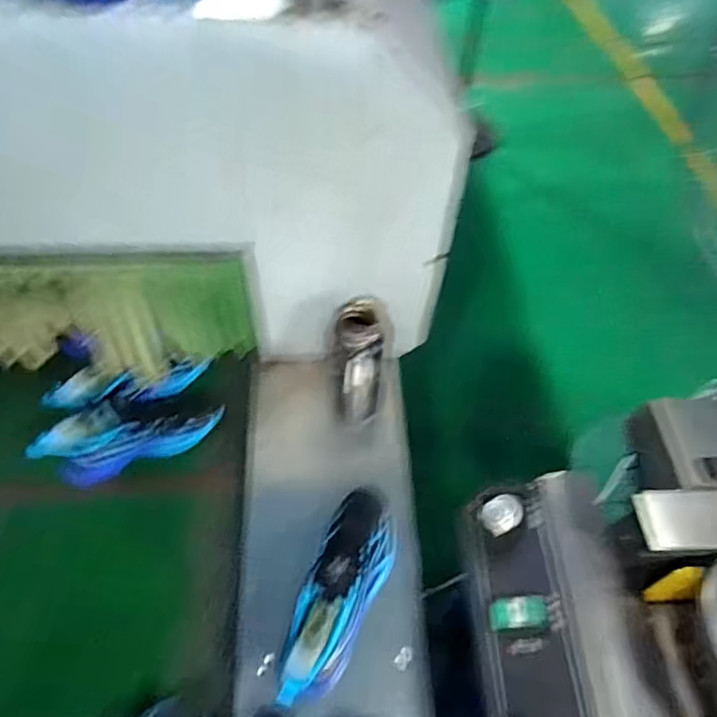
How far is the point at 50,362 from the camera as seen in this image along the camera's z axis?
0.888 metres

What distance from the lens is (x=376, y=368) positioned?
796 mm

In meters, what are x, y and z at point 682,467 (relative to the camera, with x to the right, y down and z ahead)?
(0.347, 0.116, 0.582)

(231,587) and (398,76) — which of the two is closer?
(398,76)

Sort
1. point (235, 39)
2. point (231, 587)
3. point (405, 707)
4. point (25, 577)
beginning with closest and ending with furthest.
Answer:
point (235, 39)
point (405, 707)
point (231, 587)
point (25, 577)

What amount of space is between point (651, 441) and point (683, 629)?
0.205 meters

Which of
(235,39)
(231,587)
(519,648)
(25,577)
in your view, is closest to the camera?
(235,39)

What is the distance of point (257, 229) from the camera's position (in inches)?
28.84

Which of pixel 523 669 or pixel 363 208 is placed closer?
pixel 523 669

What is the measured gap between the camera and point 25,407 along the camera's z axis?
879mm

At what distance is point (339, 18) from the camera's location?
0.508 metres

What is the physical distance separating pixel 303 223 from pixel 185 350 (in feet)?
1.032

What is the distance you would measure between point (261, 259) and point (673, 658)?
677 mm

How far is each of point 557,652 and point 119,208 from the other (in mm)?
841

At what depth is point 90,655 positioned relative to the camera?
2.822ft

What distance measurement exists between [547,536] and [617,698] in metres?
0.163

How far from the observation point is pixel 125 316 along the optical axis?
827mm

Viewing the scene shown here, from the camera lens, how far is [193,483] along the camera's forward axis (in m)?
0.961

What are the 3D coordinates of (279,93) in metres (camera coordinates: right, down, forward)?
(-0.083, -0.279, 0.574)

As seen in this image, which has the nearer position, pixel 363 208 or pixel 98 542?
pixel 363 208

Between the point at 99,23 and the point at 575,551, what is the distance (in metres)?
0.729

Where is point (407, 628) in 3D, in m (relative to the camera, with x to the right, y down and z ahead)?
(0.064, 0.354, 0.714)

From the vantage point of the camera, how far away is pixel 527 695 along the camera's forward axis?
54.9cm
